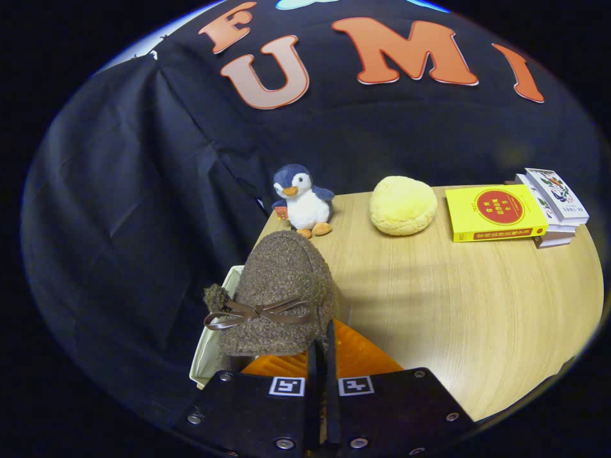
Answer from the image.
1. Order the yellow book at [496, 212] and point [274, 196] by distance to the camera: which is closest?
That's the yellow book at [496, 212].
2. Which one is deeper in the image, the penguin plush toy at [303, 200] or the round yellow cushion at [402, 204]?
The penguin plush toy is the farther one.
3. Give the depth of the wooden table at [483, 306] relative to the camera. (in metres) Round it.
Roughly 0.27 m from the viewpoint.
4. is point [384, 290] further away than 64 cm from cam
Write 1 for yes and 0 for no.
0
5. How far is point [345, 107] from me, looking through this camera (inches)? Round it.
Its depth is about 21 in.
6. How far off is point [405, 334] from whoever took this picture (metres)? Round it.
Depth: 0.31 m.
